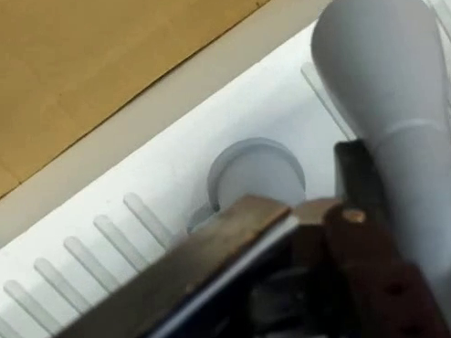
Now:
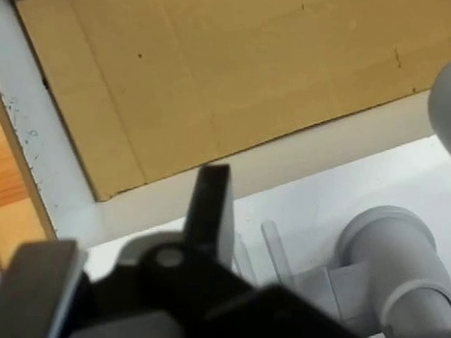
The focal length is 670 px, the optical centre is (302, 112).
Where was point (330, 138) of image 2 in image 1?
[179, 85]
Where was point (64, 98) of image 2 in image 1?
out of view
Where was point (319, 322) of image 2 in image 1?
on the gripper
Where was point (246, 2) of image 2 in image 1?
out of view
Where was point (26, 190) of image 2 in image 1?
out of view
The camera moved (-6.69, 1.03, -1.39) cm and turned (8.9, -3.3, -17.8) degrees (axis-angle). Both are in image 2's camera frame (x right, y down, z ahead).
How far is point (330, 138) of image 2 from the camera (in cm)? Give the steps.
Match in image 1: (179, 85)
Lens distortion: small
Corrected for the turn = (179, 85) rotated by (-8.9, 3.3, 17.8) degrees = (216, 157)
Parallax in x = 216 - 330 = -114 px
Pixels from centre = 216 - 302 = -86 px
Depth = (focal length × move right - pixels from centre × move ahead) / parallax = (670 × (-6.69) - (-86) × (-1.39)) / (-114) = (-4482.3 - 119.54) / (-114) = -4601.84 / (-114) = 40.4 cm
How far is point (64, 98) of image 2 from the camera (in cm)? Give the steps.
Match in image 1: out of view, so can't triangulate
Depth ≈ 41.6 cm
